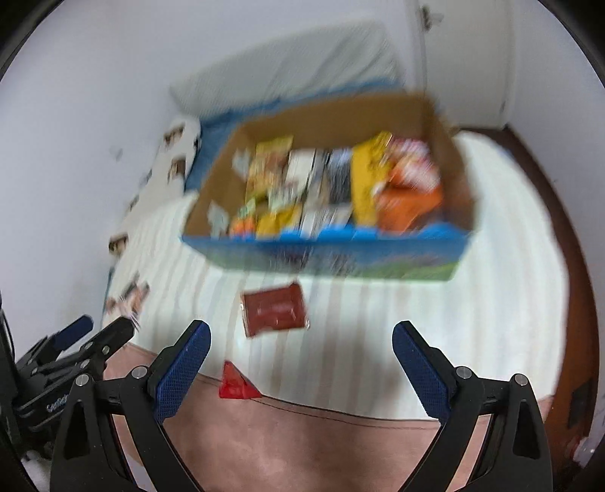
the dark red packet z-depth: 288 millimeters
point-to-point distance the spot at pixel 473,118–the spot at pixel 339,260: 1876 millimeters
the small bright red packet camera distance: 259 millimeters
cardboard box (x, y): 332,113
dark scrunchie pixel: dark scrunchie not visible
